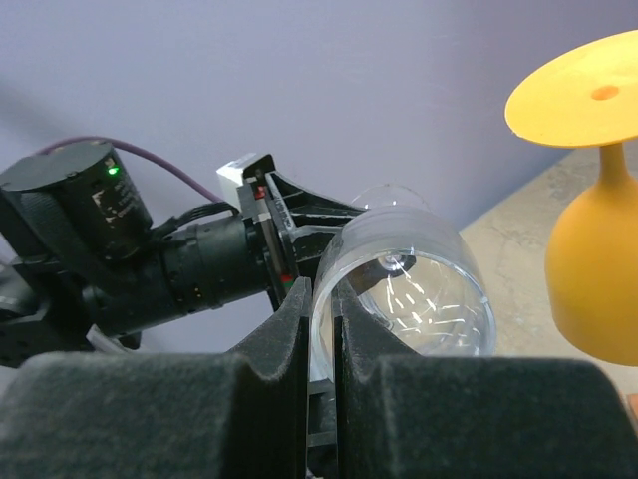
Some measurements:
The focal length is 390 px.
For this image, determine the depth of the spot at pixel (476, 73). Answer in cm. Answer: I'd say 58.3 centimetres.
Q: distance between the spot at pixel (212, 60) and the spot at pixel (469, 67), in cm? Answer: Around 36.7 centimetres, point to point.
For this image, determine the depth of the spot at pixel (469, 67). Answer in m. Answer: It's about 0.577 metres away.
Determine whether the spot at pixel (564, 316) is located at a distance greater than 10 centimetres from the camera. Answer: yes
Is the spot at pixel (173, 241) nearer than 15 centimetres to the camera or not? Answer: no
